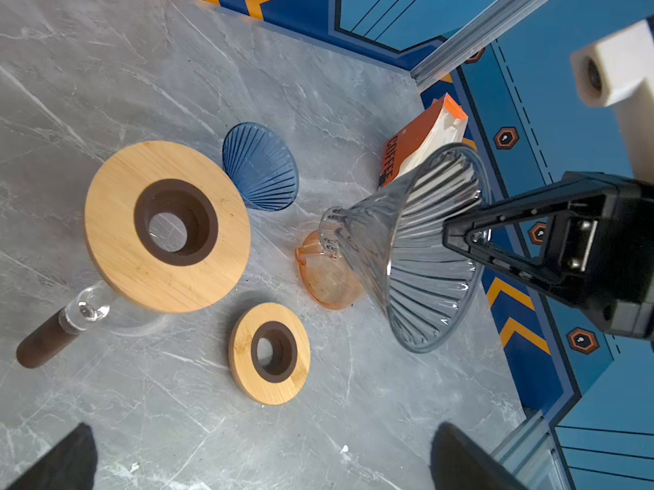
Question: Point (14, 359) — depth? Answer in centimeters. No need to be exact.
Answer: 23 cm

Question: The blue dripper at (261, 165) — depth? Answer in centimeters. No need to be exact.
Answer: 40 cm

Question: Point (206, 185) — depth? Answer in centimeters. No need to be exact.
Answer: 26 cm

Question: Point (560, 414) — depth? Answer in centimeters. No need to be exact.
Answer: 78 cm

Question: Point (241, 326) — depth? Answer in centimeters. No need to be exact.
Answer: 35 cm

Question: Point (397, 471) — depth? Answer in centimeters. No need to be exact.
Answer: 48 cm

